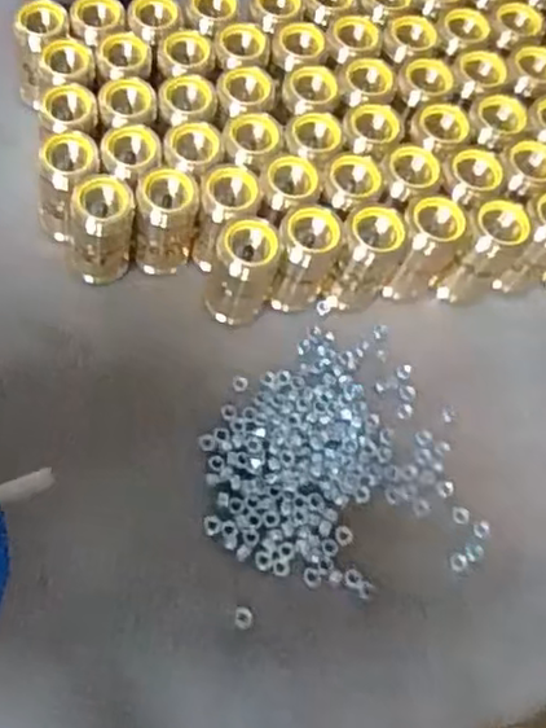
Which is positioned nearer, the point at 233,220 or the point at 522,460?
the point at 233,220

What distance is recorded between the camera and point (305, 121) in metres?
0.429

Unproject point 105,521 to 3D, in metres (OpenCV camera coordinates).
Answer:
(-0.080, 0.073, 0.384)

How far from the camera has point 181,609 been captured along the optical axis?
37.9 cm

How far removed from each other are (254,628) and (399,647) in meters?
0.065

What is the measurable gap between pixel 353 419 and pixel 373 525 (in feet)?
0.171

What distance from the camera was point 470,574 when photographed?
41.0 centimetres

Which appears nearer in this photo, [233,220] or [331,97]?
[233,220]

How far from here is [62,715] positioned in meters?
0.351

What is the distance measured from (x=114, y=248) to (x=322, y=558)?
0.181 m

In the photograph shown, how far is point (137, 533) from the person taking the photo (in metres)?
0.386

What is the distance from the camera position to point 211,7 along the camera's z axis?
454mm

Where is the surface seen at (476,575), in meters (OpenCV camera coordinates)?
(0.090, 0.096, 0.411)

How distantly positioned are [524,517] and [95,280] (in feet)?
0.802

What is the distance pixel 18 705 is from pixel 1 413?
130 mm

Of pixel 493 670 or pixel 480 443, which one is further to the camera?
pixel 480 443

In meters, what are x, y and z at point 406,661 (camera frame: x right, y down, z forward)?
(0.056, 0.130, 0.391)

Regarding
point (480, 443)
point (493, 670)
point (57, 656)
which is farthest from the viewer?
point (480, 443)

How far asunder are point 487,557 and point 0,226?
0.984 feet

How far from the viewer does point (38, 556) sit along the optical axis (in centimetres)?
36.9

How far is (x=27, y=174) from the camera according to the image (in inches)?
17.59

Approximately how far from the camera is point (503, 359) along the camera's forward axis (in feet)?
1.510

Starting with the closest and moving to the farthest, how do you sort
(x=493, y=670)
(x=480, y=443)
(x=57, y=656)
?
(x=57, y=656), (x=493, y=670), (x=480, y=443)
